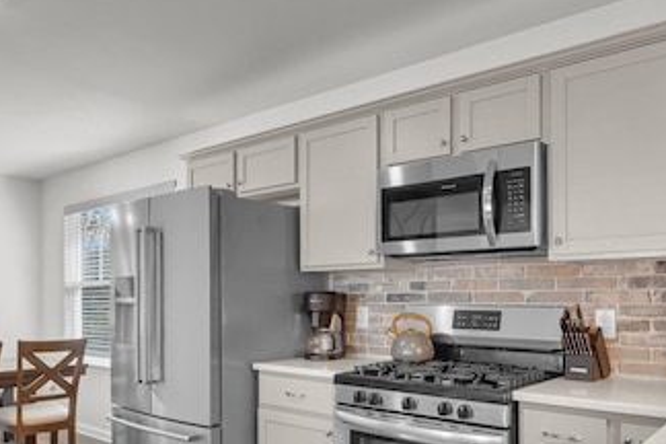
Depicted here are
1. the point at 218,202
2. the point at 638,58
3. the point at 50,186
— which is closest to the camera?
the point at 638,58

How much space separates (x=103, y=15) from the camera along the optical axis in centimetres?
274

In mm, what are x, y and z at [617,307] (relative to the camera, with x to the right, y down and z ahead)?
(1152, 359, 2549)

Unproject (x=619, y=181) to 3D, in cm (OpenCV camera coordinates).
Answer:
(105, -13, 236)

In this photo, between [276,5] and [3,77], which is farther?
[3,77]

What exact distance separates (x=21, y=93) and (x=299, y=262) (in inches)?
77.9

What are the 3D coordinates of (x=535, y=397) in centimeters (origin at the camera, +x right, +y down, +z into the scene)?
(69, 61, 210)

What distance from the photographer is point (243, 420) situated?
2978mm

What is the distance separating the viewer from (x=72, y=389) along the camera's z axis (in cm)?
395

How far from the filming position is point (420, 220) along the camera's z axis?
9.28ft

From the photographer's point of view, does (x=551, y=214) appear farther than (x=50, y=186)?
No

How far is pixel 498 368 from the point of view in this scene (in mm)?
2664

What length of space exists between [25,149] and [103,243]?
1.02 m

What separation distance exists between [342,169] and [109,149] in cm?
270

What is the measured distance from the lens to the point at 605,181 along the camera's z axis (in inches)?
94.1

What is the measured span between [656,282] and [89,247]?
15.4 ft

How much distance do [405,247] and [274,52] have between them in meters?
1.21

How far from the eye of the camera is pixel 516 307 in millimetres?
2779

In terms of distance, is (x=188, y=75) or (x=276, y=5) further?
(x=188, y=75)

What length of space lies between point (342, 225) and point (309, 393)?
0.87m

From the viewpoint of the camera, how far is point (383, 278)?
10.8 feet

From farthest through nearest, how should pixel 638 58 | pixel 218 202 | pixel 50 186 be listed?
pixel 50 186, pixel 218 202, pixel 638 58

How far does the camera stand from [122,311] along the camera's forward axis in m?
3.31
